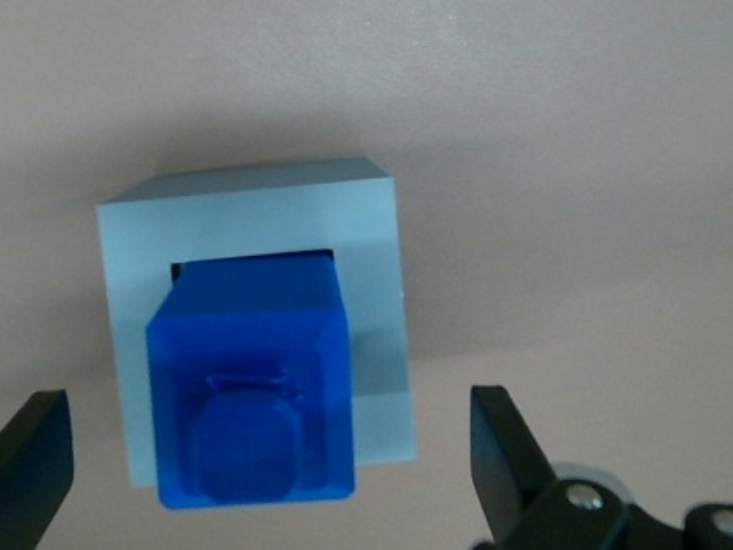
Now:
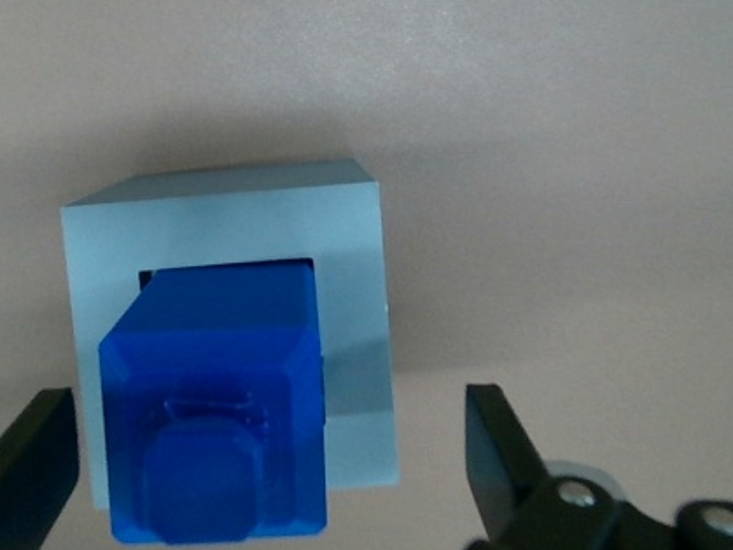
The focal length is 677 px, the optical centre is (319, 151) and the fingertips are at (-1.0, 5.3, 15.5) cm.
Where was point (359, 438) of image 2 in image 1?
[379, 417]
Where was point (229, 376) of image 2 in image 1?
[266, 353]
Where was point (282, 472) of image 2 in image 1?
[316, 440]
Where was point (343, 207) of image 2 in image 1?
[361, 202]
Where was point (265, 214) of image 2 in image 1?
[287, 209]
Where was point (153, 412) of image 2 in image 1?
[197, 387]
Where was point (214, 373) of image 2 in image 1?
[252, 351]
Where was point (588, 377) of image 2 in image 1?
[590, 362]
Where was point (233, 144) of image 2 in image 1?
[251, 144]
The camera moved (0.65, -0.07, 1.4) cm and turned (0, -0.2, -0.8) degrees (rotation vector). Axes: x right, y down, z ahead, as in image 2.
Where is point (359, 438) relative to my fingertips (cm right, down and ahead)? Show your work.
Same point in image 1: (379, 417)
Lens distortion: small, but the shift is too small to rely on once the turn is undone
Depth by eye ≈ 20.4 cm
Right of the camera = (x - centre x) · depth / focal length = (359 - 319) · 20.4 / 677 = 1.2 cm
Down from the camera = (y - centre y) · depth / focal length = (438 - 151) · 20.4 / 677 = 8.6 cm
Offset = (right, down, depth) - fingertips = (1.2, 8.6, 20.4) - (-1.0, 5.3, 15.5) = (2.2, 3.3, 4.9) cm
Would the fingertips close on that exact spot? no
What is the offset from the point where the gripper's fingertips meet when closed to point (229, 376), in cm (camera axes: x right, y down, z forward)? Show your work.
Same point in image 1: (266, 353)
Lens distortion: small
With the camera's turn undone = (266, 353) rotated by (0, 0.2, 0.8) degrees = (266, 352)
Shift in x = 266 - 229 = 37 px
Pixels from centre = 266 - 319 = -53 px
Depth = (focal length · move right - pixels from centre · move ahead) / shift = (677 · 0.65 - (-53) · 1.4) / 37 = (440.05 - (-74.2)) / 37 = 514.25 / 37 = 13.9 cm
Right of the camera = (x - centre x) · depth / focal length = (229 - 319) · 13.9 / 677 = -1.8 cm
Down from the camera = (y - centre y) · depth / focal length = (376 - 151) · 13.9 / 677 = 4.6 cm
Offset = (right, down, depth) - fingertips = (-1.8, 4.6, 13.9) - (-1.0, 5.3, 15.5) = (-0.8, -0.7, -1.6) cm
Would the fingertips close on that exact spot? yes
